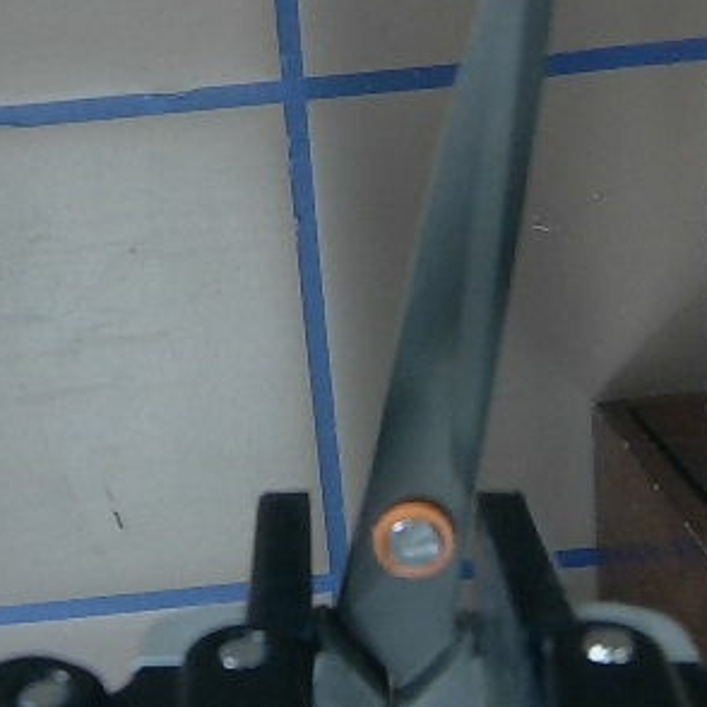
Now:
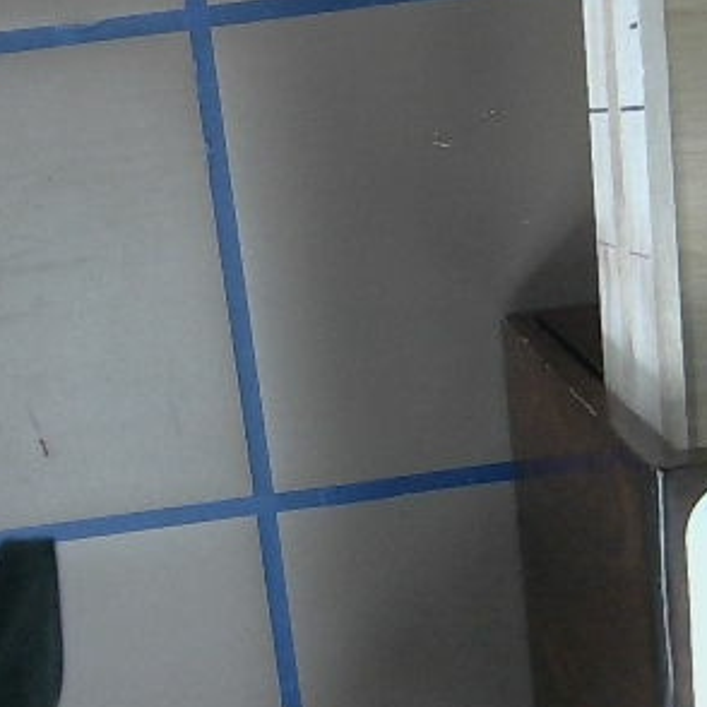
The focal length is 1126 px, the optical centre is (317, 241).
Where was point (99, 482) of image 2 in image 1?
[173, 554]
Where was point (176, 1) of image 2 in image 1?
[272, 72]
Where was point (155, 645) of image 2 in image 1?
out of view
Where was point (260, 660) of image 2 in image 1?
out of view
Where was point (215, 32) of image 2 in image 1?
[310, 105]
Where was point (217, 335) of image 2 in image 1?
[299, 413]
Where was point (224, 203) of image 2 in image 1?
[313, 280]
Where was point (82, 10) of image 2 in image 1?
[174, 80]
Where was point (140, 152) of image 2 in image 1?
[228, 226]
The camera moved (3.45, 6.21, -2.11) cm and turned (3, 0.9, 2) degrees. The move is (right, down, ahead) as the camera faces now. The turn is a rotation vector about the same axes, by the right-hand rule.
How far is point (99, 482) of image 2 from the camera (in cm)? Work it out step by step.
Match in image 1: (173, 554)
Lens distortion: small
Without the rotation = (173, 554) rotated by (-3, -0.9, -2) degrees = (165, 625)
Parallax in y = 625 - 482 = 143 px
Pixels from centre = 625 - 241 = 384 px
Depth = (focal length · move down - pixels from centre · move ahead) / parallax = (1126 · 6.21 - 384 · (-2.11)) / 143 = (6992.46 - (-810.24)) / 143 = 7802.7 / 143 = 54.6 cm
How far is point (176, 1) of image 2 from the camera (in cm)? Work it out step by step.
Match in image 1: (272, 72)
Lens distortion: small
Without the rotation = (272, 72) rotated by (-3, -0.9, -2) degrees = (250, 134)
Parallax in y = 134 - 1 = 133 px
Pixels from centre = 134 - 241 = -107 px
Depth = (focal length · move down - pixels from centre · move ahead) / parallax = (1126 · 6.21 - (-107) · (-2.11)) / 133 = (6992.46 - 225.77) / 133 = 6766.69 / 133 = 50.9 cm
